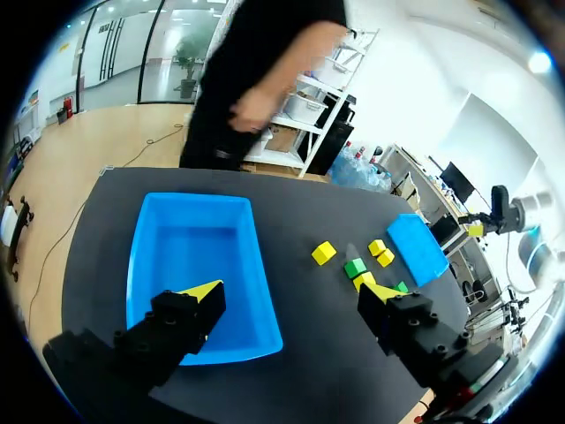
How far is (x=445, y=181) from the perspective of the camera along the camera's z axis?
194.9cm

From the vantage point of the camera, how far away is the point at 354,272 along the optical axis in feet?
1.141

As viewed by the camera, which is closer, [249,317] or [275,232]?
[249,317]

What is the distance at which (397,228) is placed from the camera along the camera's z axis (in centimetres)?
49.9

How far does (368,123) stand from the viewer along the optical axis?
6.776 feet

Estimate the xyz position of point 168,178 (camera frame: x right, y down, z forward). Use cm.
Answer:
(-26.6, -8.0, 33.3)

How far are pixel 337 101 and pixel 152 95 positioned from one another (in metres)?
2.554

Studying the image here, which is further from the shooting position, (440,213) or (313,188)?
(440,213)

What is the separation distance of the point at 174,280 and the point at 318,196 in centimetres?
40.1

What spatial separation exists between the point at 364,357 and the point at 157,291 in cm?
35.7

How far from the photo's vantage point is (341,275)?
0.356 metres

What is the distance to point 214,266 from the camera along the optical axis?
0.265 m

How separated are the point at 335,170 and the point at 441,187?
58.74 inches

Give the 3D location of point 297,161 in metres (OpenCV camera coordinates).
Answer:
(0.067, -0.550, 1.813)

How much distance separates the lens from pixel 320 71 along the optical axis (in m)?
1.109

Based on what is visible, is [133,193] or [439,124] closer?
[133,193]

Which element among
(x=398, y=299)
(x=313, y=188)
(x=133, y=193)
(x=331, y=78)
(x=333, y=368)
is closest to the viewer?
(x=398, y=299)

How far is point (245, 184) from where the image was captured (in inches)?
16.45

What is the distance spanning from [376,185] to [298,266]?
1.712m

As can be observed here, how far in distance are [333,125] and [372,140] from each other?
39.04 inches

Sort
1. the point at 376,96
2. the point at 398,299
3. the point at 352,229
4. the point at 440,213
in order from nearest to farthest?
the point at 398,299 < the point at 352,229 < the point at 376,96 < the point at 440,213

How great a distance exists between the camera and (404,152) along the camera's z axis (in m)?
2.264

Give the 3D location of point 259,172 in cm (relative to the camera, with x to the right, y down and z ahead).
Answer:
(-29.9, -40.3, 168.2)
